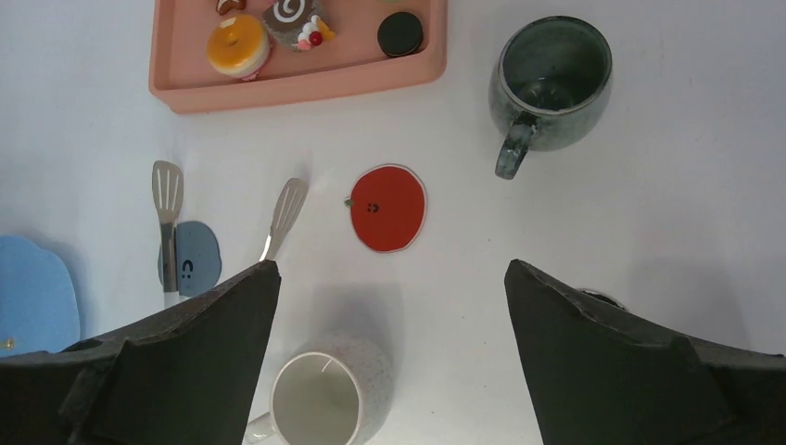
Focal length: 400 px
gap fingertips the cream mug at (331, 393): 275 mm
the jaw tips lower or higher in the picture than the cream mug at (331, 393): higher
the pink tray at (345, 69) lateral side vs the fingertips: left
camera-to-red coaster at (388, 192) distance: 403 mm
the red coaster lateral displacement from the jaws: left by 6 mm
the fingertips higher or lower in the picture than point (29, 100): lower
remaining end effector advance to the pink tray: 284 mm
